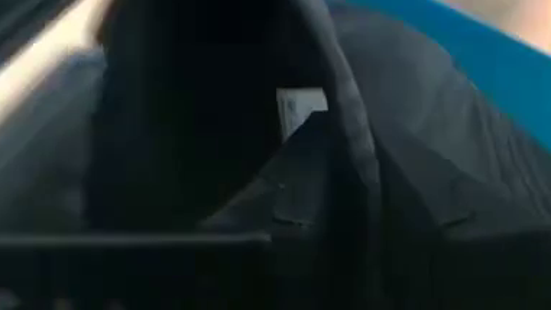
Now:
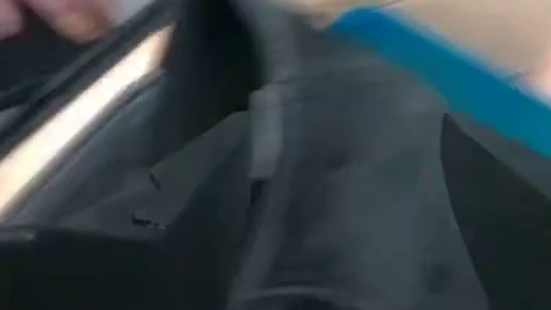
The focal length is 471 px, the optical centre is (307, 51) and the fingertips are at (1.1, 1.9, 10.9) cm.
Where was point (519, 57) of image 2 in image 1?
[495, 10]
